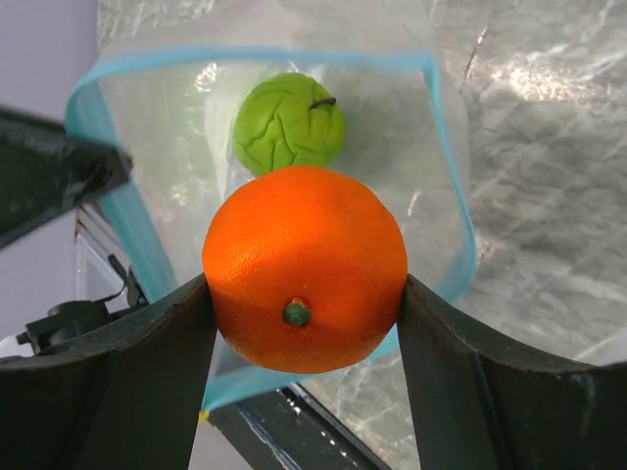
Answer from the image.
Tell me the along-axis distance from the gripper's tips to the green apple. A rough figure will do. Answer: about 11 cm
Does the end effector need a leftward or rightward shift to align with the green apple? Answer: left
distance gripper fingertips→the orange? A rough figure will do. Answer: about 4 cm
